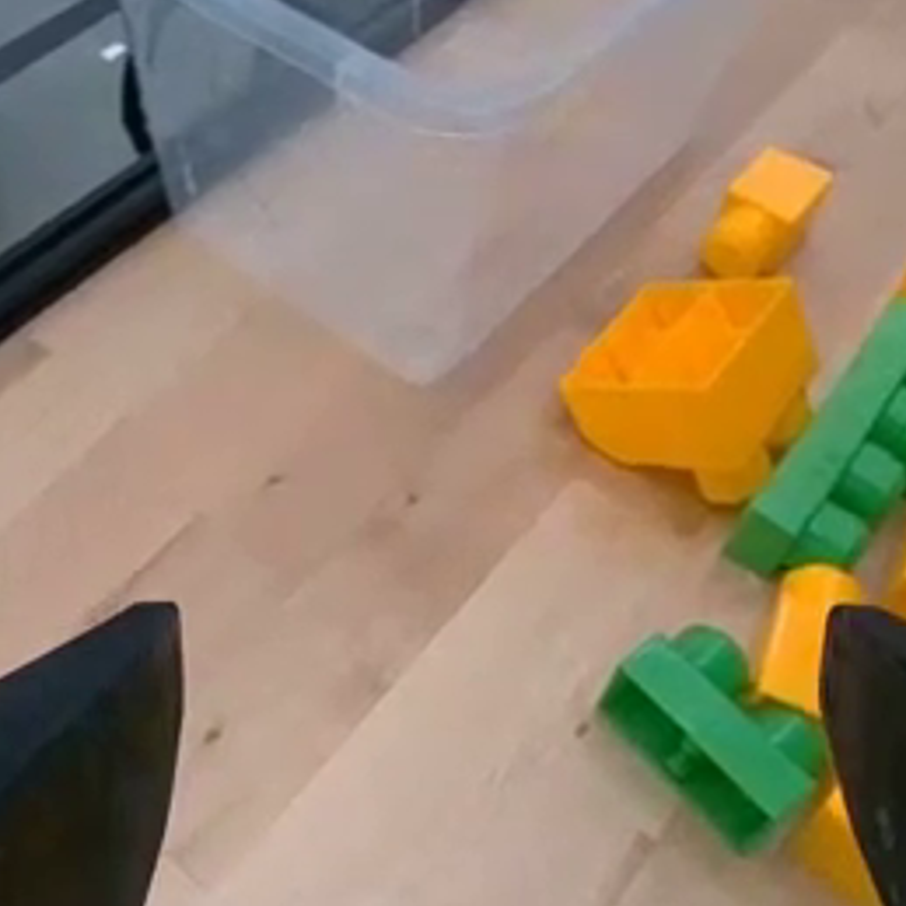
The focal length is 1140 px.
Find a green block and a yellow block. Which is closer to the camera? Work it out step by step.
Green block: at (725, 739), depth ≈ 32.8 cm
Yellow block: at (781, 187), depth ≈ 46.0 cm
Depths: 32.8 < 46.0
Closer to the camera: green block
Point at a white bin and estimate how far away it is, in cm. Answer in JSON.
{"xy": [439, 22], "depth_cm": 56.4}
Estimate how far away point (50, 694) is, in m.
0.087
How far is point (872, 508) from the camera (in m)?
0.388
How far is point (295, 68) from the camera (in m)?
0.342
